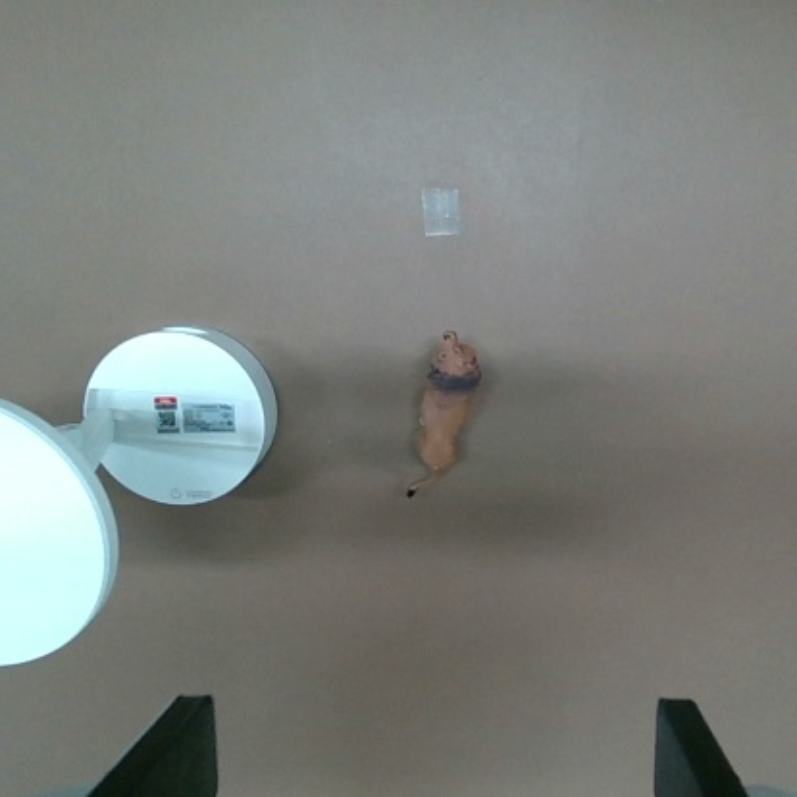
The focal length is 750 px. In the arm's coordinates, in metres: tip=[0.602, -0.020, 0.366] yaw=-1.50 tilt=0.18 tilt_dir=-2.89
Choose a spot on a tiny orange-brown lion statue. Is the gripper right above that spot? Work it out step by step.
Tiny orange-brown lion statue: pixel (455, 366)
Going straight down, the gripper lands at: (450, 400)
Gap right in the image: about 0.004 m
Gap up in the image: about 0.024 m
Image right, in the arm's axes = (cos(yaw), sin(yaw)) = (cos(-1.50), sin(-1.50)) = (0.071, -0.997)
Image up, in the arm's axes = (-sin(yaw), cos(yaw)) = (0.997, 0.071)
Move = gap right * image right + gap up * image up = 0.004 * (0.071, -0.997) + 0.024 * (0.997, 0.071) = (0.024, -0.002) m
Goal = tip + move = (0.602, -0.020) + (0.024, -0.002) = (0.626, -0.022) m
Length of the move = sqrt(0.024^2 + (-0.002)^2) = 0.024 m
Lined up (within 0.02 m)? 0.024 >= 0.02, so no
